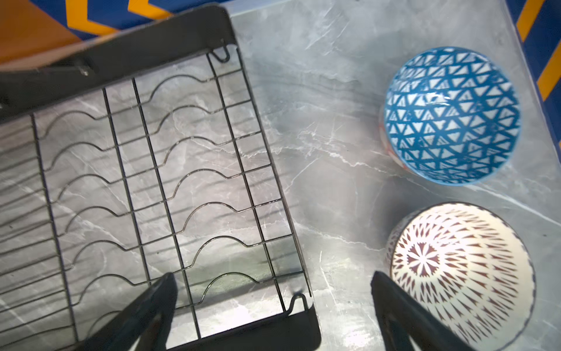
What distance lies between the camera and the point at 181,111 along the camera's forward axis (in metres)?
0.235

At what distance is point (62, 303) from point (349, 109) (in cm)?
40.0

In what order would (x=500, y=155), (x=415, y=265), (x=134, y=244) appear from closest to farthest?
(x=500, y=155) → (x=415, y=265) → (x=134, y=244)

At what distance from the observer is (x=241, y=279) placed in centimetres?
22.5

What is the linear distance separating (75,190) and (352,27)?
384 millimetres

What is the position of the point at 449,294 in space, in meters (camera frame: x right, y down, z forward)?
(0.175, 0.116, 0.195)

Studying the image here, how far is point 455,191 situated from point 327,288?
0.178 metres

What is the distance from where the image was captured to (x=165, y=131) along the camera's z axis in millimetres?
232

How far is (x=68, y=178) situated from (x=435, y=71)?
16.68 inches

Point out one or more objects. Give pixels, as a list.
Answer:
- dish rack (169, 39)

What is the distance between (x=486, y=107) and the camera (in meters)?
0.190

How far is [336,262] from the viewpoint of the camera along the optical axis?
22.3 centimetres

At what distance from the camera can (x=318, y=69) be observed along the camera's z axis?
0.241 m

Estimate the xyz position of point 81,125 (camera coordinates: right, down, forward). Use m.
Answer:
(-0.236, -0.052, 0.241)

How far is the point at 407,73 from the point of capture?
190 mm

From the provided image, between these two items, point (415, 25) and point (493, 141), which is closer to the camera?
point (493, 141)

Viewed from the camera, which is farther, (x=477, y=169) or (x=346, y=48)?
(x=346, y=48)

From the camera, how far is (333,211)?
227mm
